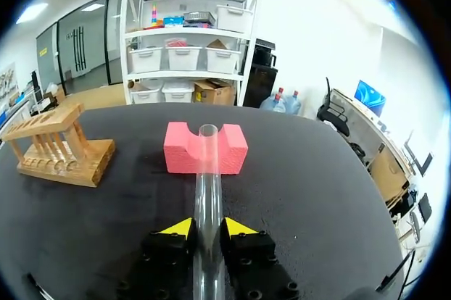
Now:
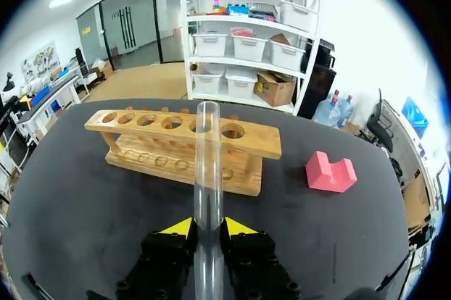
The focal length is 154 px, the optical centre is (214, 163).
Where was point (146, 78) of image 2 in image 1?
[94, 101]
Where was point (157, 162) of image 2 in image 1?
[39, 164]
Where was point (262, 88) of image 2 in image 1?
[200, 97]
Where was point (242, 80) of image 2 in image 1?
[178, 92]
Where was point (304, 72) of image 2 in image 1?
[241, 73]
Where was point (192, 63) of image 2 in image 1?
[131, 81]
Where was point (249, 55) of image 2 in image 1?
[184, 65]
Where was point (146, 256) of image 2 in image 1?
on the gripper
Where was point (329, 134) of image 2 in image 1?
[230, 112]
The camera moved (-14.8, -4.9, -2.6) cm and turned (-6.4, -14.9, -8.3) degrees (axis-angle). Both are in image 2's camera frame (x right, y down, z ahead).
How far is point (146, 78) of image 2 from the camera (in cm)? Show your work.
In image 1: (94, 101)
Lens distortion: too large to triangulate
Depth ≈ 218.1 cm
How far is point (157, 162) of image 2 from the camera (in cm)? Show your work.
In image 1: (39, 164)
Lens distortion: too large to triangulate
Depth ≈ 20.0 cm
